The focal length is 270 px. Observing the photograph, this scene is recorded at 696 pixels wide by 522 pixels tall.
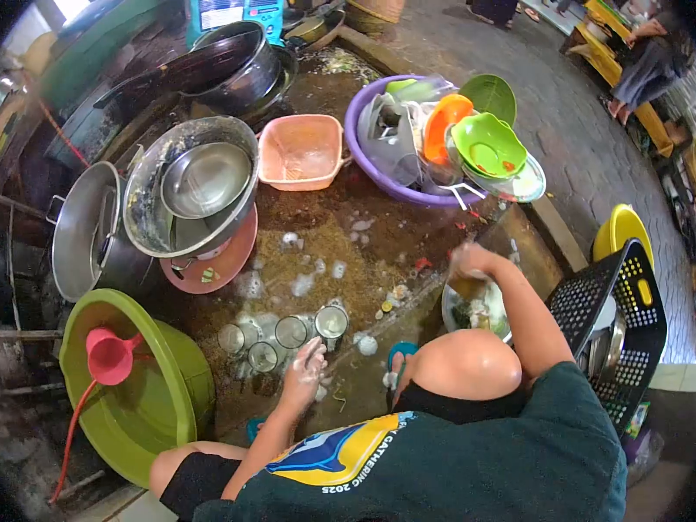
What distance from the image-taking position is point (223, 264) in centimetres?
82.4

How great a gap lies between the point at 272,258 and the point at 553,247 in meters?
0.866

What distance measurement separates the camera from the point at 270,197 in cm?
73.7

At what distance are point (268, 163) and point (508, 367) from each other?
70.1 cm

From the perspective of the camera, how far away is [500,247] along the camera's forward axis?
2.291ft

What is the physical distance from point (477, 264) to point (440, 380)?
0.235m

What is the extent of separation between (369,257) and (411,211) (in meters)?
0.176

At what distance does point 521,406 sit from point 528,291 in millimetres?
182

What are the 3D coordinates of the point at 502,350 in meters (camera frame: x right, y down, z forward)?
(0.190, 0.110, 0.276)

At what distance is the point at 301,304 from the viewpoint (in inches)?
27.14

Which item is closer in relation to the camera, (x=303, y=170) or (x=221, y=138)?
(x=221, y=138)

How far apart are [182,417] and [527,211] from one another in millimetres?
1039

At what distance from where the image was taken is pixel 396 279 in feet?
2.289

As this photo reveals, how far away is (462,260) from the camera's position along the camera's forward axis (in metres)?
0.460

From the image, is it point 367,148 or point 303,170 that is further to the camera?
point 303,170

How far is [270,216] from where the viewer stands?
73.1cm

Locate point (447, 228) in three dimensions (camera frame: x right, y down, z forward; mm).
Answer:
(280, -91, 717)

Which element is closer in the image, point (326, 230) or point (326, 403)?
point (326, 403)

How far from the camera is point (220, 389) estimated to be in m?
0.642

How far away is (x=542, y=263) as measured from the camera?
68.1 centimetres

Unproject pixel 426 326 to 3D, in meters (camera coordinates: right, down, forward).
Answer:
(0.200, 0.167, 0.645)
